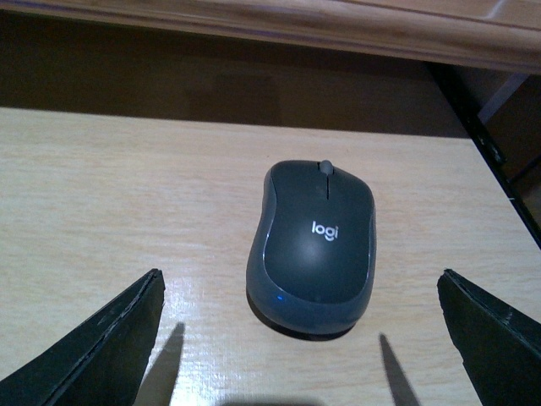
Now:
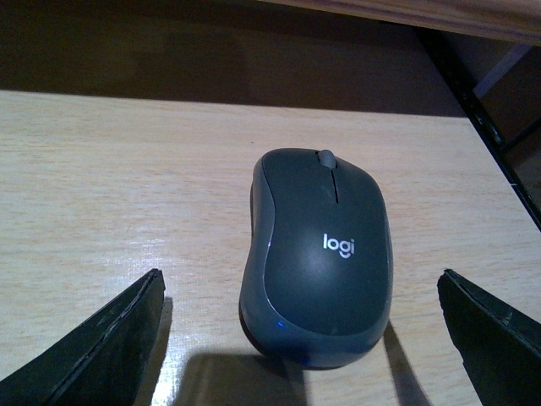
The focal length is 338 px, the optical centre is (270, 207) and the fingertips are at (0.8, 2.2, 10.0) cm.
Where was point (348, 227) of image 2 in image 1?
[335, 218]
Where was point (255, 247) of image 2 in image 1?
[259, 234]
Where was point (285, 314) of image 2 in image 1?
[279, 284]
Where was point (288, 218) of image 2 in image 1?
[286, 210]
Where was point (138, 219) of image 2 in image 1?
[170, 212]
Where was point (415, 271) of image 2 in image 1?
[406, 268]
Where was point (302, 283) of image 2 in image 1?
[294, 260]
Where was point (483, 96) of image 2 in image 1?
[488, 120]
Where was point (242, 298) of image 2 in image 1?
[247, 276]
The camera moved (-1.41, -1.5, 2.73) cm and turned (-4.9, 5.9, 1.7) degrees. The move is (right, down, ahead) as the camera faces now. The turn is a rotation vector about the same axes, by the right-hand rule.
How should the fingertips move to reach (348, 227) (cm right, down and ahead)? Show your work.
Same point in image 1: (335, 218)
Lens distortion: small
Without the rotation = (335, 218) rotated by (4.9, -5.9, -1.7) degrees = (299, 188)
Disparity in x = 299 - 348 = -49 px
Pixels from centre = 299 - 270 = 29 px
Depth = (focal length * move right - pixels from centre * move ahead) / disparity = (338 * (-1.41) - 29 * 2.73) / (-49) = (-476.58 - 79.17) / (-49) = -555.75 / (-49) = 11.3 cm
Right of the camera = (x - centre x) * depth / focal length = (348 - 270) * 11.3 / 338 = 2.6 cm
Down from the camera = (y - centre y) * depth / focal length = (227 - 207) * 11.3 / 338 = 0.7 cm
From the fingertips = (right, down, depth) - fingertips = (2.6, 0.7, 11.3) - (0.8, 2.2, 10.0) = (1.8, -1.5, 1.3) cm
Is that point where the fingertips would close? no
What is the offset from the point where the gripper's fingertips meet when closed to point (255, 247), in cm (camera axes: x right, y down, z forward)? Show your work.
Same point in image 1: (259, 234)
Lens distortion: small
Without the rotation = (259, 234) rotated by (4.9, -5.9, -1.7) degrees = (224, 206)
Disparity in y = 206 - 247 = -41 px
Pixels from centre = 206 - 207 = -1 px
Depth = (focal length * move down - pixels from centre * move ahead) / disparity = (338 * (-1.5) - (-1) * 2.73) / (-41) = (-507 - (-2.73)) / (-41) = -504.27 / (-41) = 12.3 cm
Right of the camera = (x - centre x) * depth / focal length = (255 - 270) * 12.3 / 338 = -0.5 cm
Down from the camera = (y - centre y) * depth / focal length = (247 - 207) * 12.3 / 338 = 1.5 cm
From the fingertips = (right, down, depth) - fingertips = (-0.5, 1.5, 12.3) - (0.8, 2.2, 10.0) = (-1.3, -0.7, 2.3) cm
Is that point where the fingertips would close? no
